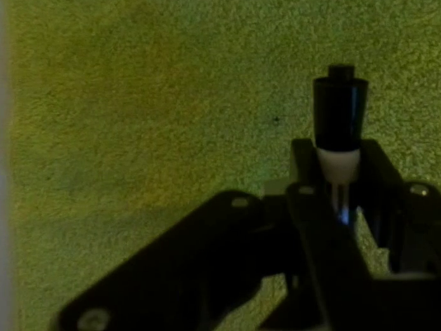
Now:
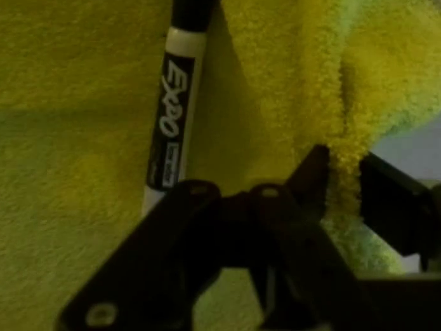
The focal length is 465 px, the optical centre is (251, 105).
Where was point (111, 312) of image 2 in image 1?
on the gripper
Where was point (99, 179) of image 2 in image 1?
hidden
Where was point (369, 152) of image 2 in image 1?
on the gripper
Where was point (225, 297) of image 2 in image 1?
on the gripper
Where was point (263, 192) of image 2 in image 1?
on the gripper
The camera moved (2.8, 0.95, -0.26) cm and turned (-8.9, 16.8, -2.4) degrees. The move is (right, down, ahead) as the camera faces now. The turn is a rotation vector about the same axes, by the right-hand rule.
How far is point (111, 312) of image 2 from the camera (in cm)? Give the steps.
In image 1: it moves with the camera, so can't triangulate
Depth by eye ≈ 8.4 cm
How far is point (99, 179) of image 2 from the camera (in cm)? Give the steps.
In image 1: hidden, so can't triangulate
Depth by eye ≈ 23.9 cm
